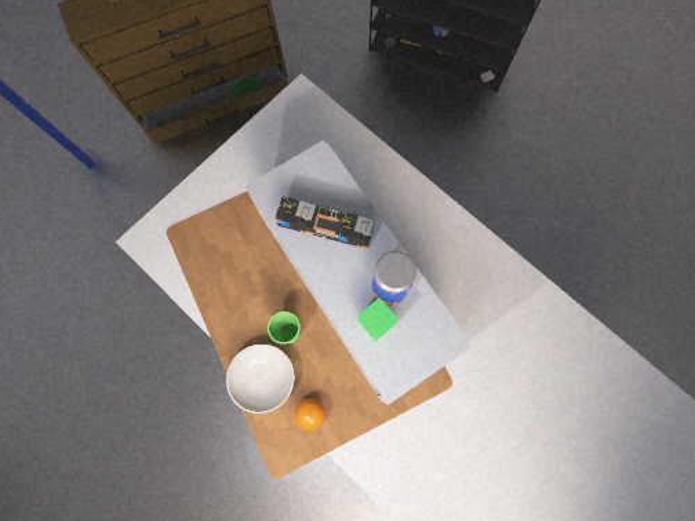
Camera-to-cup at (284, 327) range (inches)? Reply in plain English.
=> The distance between the lens and the cup at (284, 327) is 39.6 in.
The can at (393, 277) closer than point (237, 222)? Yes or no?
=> yes
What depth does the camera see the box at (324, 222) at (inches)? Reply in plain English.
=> The box at (324, 222) has a depth from the camera of 32.3 in.
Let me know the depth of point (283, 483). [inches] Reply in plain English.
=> In camera coordinates, point (283, 483) has a depth of 67.2 in.
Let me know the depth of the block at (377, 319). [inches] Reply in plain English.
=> The camera sees the block at (377, 319) at a depth of 29.9 in.
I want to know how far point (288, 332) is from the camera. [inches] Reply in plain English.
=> From the lens, point (288, 332) is about 39.5 in away.
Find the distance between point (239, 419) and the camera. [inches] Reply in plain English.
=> From the viewpoint of this photo, point (239, 419) is 69.9 in away.
